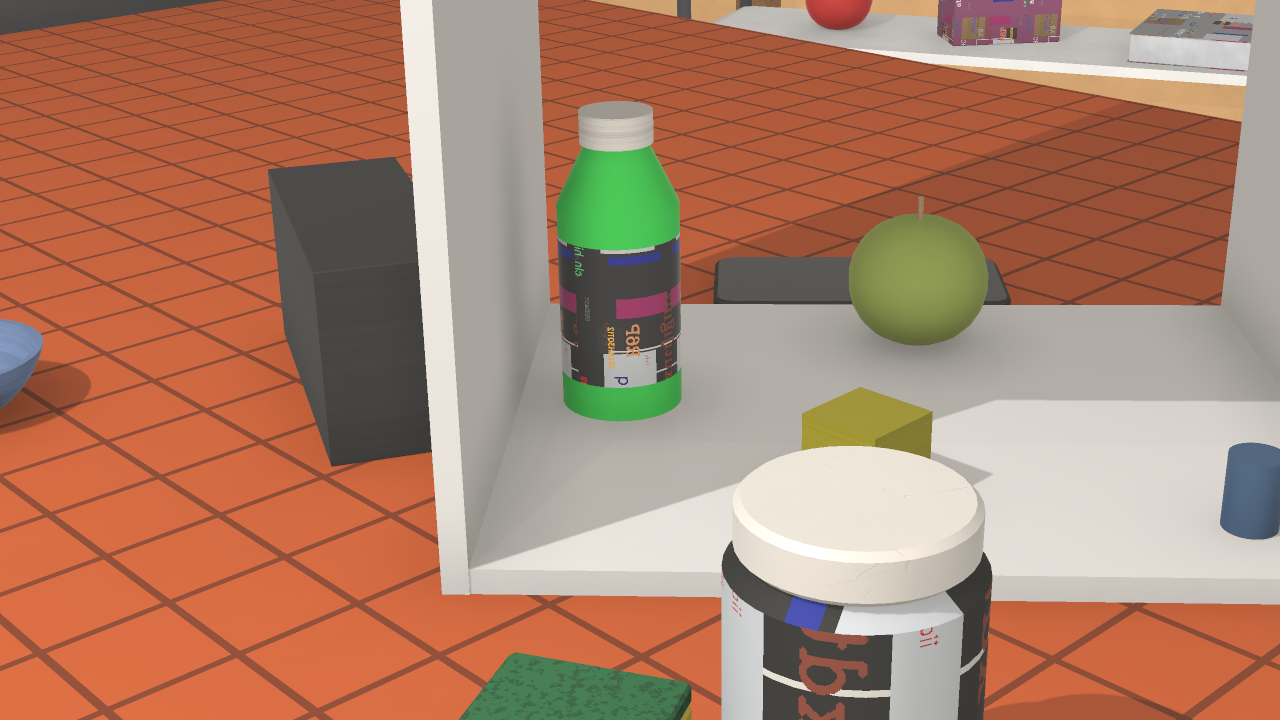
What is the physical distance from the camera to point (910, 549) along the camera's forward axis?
0.411 meters

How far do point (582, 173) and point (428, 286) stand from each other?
14.5 cm

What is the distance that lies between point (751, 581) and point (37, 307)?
56.8 cm

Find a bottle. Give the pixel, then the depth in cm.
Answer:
(619, 270), 68.9 cm

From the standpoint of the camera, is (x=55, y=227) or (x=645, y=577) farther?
(x=55, y=227)

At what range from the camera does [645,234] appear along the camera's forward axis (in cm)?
68.6

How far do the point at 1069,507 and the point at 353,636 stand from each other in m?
0.262

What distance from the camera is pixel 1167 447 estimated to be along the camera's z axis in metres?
0.680

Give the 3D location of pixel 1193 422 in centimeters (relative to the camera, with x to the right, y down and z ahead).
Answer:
(22.4, 2.5, 70.2)

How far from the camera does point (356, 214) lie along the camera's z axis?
739 mm

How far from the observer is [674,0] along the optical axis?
3737 mm

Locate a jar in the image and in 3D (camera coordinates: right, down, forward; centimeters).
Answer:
[855,590], at (5.1, 5.5, 41.2)

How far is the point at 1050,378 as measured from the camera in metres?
0.747

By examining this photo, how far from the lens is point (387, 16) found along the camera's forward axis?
1.591 m

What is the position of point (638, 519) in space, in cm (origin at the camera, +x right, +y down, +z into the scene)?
(-0.1, 5.8, 63.2)

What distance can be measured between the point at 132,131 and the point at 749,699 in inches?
35.45

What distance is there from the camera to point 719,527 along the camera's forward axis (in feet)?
2.050

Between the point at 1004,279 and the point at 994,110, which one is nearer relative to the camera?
the point at 1004,279

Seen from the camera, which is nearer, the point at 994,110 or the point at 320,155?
the point at 320,155
